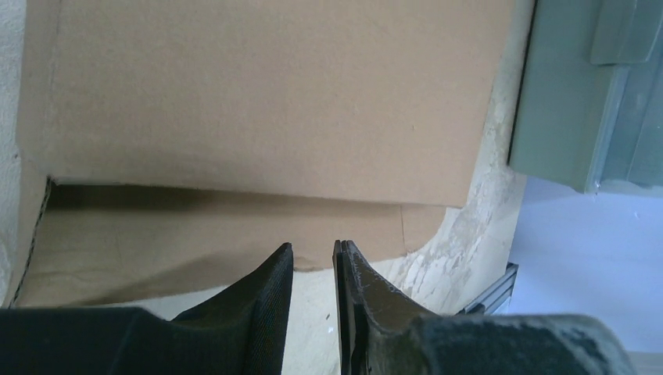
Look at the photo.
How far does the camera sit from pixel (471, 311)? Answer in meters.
roughly 0.553 meters
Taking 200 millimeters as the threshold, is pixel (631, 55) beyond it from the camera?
yes
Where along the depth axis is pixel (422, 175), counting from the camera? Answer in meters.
roughly 0.194 meters
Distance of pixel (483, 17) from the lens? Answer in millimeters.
roughly 208 millimeters
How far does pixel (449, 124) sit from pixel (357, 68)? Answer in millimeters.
roughly 84 millimeters
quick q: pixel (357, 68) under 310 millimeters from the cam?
yes
